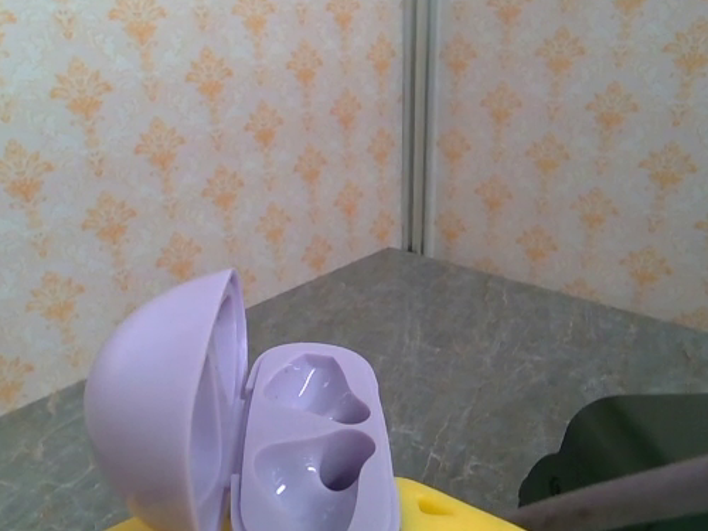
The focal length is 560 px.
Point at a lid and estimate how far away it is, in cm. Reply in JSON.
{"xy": [164, 384], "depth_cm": 6.1}
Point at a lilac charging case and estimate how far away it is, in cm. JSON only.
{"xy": [180, 449], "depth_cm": 5.7}
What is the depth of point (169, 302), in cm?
7.3
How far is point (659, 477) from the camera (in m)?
0.108
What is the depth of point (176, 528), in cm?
6.1
